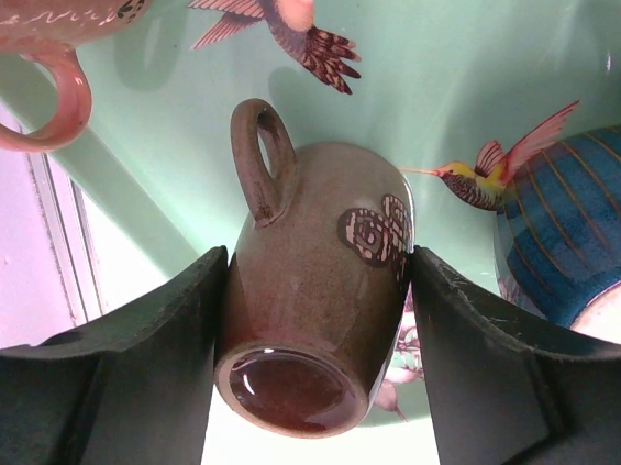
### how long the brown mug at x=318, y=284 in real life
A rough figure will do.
Physically, the brown mug at x=318, y=284 is about 10 cm in length.

